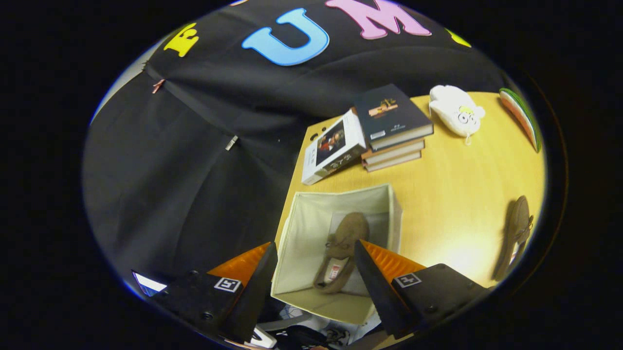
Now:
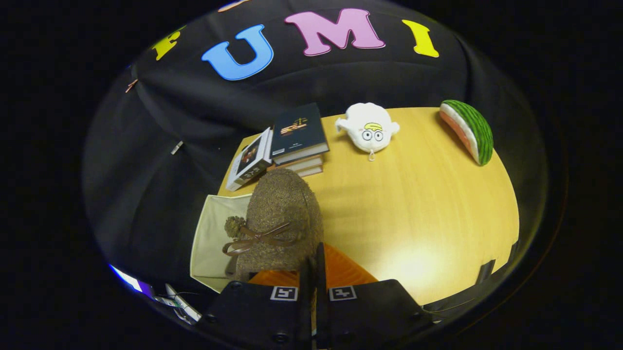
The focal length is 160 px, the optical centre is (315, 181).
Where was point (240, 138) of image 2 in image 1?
[304, 127]
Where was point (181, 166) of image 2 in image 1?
[238, 162]
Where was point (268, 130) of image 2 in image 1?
[350, 113]
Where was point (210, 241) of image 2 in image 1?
[298, 249]
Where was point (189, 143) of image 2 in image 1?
[245, 137]
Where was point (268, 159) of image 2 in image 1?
[364, 144]
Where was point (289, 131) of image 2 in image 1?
[381, 113]
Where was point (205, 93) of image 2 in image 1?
[256, 82]
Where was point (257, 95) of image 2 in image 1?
[320, 79]
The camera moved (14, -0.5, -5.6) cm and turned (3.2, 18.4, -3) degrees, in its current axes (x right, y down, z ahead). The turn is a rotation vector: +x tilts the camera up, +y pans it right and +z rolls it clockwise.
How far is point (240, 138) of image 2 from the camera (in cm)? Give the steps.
In image 1: (304, 127)
Lens distortion: too large to triangulate
Depth by eye ≈ 82.9 cm
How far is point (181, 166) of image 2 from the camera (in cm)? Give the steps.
In image 1: (238, 162)
Lens distortion: too large to triangulate
Depth by eye ≈ 74.1 cm
